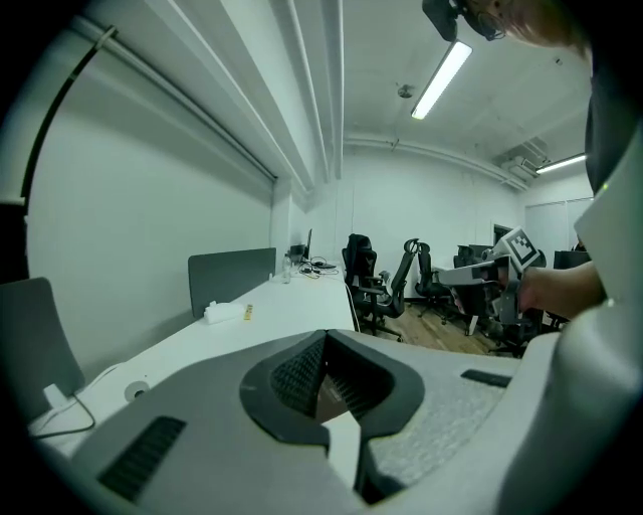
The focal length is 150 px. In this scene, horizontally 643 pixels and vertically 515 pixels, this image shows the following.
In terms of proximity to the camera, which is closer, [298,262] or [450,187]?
[298,262]

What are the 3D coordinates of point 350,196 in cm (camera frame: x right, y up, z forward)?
(46.5, 104.7, 257.5)

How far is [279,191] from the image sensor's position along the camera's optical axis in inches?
64.49

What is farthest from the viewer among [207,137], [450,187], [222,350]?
[450,187]

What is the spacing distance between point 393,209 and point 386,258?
2.874 feet

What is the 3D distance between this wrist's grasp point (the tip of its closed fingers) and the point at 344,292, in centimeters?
93.4

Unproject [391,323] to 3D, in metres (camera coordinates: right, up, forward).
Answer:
(0.951, -0.958, 1.940)

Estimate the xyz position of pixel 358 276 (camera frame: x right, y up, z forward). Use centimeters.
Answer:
(48.2, -28.9, 209.9)

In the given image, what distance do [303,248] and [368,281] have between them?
1027 millimetres

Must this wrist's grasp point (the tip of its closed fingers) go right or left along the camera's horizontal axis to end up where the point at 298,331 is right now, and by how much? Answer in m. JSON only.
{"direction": "left", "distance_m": 0.100}

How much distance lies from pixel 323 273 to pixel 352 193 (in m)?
1.707

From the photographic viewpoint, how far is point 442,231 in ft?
8.084

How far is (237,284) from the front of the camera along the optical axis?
724mm

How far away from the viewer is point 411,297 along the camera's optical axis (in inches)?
102.05

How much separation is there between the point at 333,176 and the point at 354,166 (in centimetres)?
44.2

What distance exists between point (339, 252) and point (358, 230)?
1.679 ft

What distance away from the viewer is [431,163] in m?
2.390

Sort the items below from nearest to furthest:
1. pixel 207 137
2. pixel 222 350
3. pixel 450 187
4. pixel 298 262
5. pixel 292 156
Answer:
1. pixel 222 350
2. pixel 207 137
3. pixel 292 156
4. pixel 298 262
5. pixel 450 187

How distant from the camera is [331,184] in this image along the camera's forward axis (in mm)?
2590

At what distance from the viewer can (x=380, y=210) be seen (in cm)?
254.1

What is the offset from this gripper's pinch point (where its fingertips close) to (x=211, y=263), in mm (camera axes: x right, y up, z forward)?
(-458, 24, 417)

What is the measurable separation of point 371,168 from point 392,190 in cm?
56.3

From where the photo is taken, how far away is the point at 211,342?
373 mm

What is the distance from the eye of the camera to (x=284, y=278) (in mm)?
1091

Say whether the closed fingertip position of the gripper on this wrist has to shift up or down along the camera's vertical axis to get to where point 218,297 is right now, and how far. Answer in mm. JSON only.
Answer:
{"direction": "down", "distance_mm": 128}

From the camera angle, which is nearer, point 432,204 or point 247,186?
point 247,186

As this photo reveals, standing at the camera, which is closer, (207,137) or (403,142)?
(207,137)
